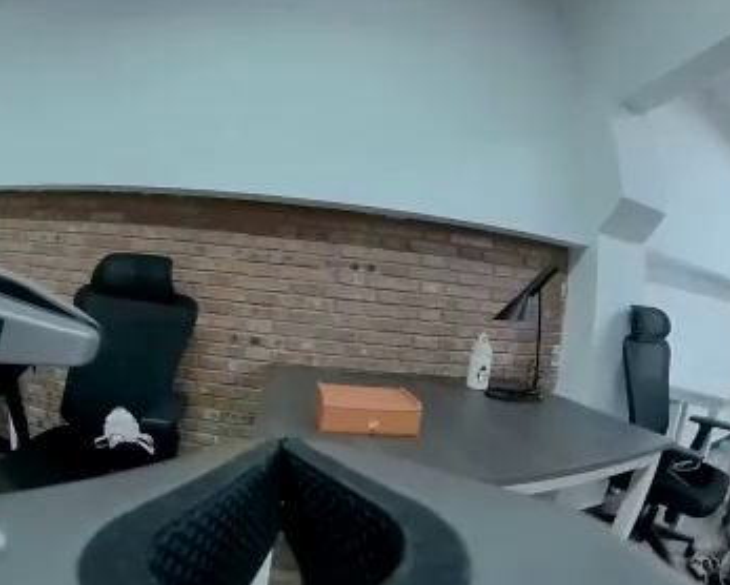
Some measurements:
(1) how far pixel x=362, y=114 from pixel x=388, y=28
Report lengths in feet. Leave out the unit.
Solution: 1.7
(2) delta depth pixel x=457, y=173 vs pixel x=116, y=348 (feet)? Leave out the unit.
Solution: 1.3
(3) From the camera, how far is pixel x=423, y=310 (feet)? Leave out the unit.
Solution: 4.8
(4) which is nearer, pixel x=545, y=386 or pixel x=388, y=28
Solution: pixel x=388, y=28
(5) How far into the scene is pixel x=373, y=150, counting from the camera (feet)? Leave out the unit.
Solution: 4.1
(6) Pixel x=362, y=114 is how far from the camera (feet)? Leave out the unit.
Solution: 4.1
